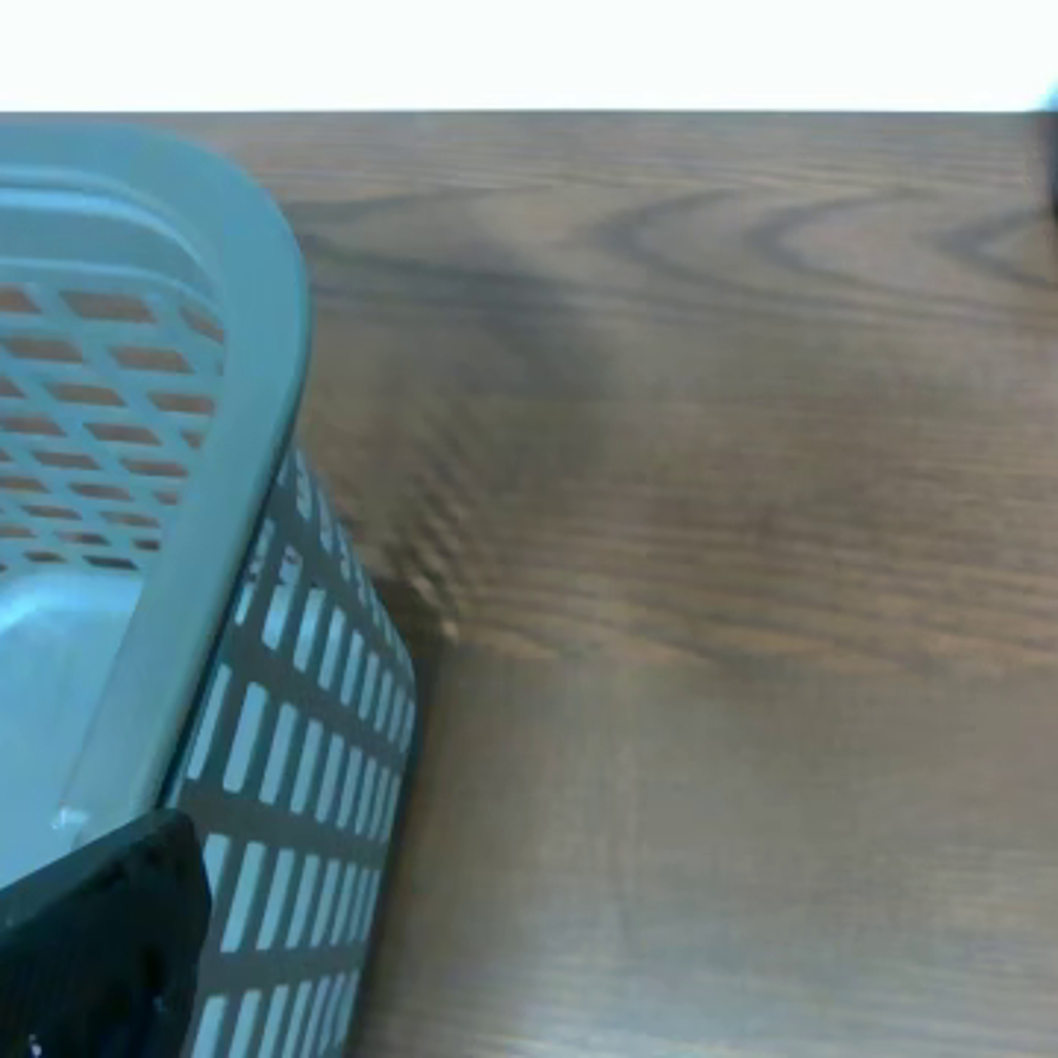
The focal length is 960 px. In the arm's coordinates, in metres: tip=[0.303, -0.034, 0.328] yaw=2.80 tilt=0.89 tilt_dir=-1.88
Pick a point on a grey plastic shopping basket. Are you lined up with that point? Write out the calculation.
Grey plastic shopping basket: at (30, 556)
Spot straight below the gripper: (676, 946)
Offset right in the image ≈ -0.298 m
Offset up in the image ≈ 0.161 m
Image right, in the arm's axes = (cos(yaw), sin(yaw)) = (cos(2.80), sin(2.80)) = (-0.942, 0.335)
Image up, in the arm's axes = (-sin(yaw), cos(yaw)) = (-0.335, -0.942)
Move = offset right × image right + offset up × image up = -0.298 × (-0.942, 0.335) + 0.161 × (-0.335, -0.942) = (0.227, -0.251) m
Target = tip + move = (0.303, -0.034) + (0.227, -0.251) = (0.530, -0.285) m
Distance to move = √(0.227² + (-0.251)²) = 0.338 m
Lined up (within 0.02 m)? 0.338 ≥ 0.02, so no
